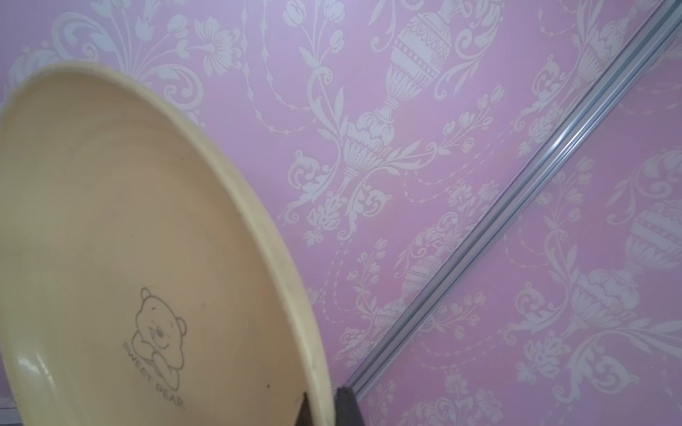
Which object has the greater depth, the spot at pixel x=345, y=355 or the yellow plate near x=126, y=268?
Answer: Of the spot at pixel x=345, y=355 and the yellow plate near x=126, y=268, the one farther from the camera is the spot at pixel x=345, y=355.
How far back from the lens is the spot at pixel x=539, y=308? No need to be exact.
Answer: The camera sees the spot at pixel x=539, y=308 at a depth of 548 millimetres.
Which object, the spot at pixel x=267, y=235 or the spot at pixel x=615, y=259, has more distance to the camera?
Answer: Ranking the spot at pixel x=267, y=235 and the spot at pixel x=615, y=259 by depth, the farther comes out as the spot at pixel x=615, y=259.
Tell me the distance between the camera and the spot at pixel x=643, y=234. No need to be exact.
Answer: The spot at pixel x=643, y=234 has a depth from the camera of 478 millimetres.
Ranking the spot at pixel x=174, y=28 and the spot at pixel x=344, y=283 by distance from the camera, which comes out farther?
Answer: Of the spot at pixel x=174, y=28 and the spot at pixel x=344, y=283, the one sitting further away is the spot at pixel x=344, y=283.
